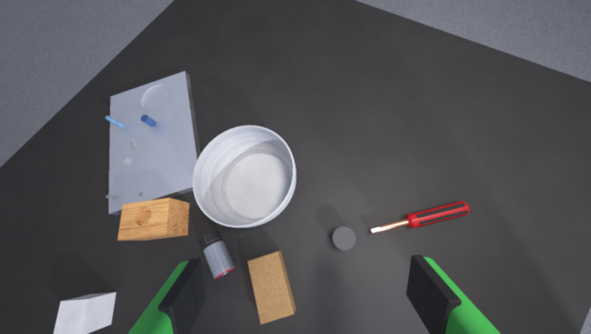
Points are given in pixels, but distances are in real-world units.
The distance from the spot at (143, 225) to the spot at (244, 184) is 5.1 inches.
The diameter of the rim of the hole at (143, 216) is 0.9 inches.
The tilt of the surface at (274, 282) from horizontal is 0°.
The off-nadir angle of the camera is 20°.
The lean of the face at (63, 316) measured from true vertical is 90°.
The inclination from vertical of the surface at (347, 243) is 90°.
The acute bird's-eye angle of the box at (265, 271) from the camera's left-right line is 73°.
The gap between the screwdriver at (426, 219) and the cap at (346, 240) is 0.8 inches.
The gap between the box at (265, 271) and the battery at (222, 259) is 0.8 inches.
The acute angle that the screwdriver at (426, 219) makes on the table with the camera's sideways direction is 13°.
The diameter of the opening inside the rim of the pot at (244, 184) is 4.6 inches.
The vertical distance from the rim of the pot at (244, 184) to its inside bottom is 2.2 inches.
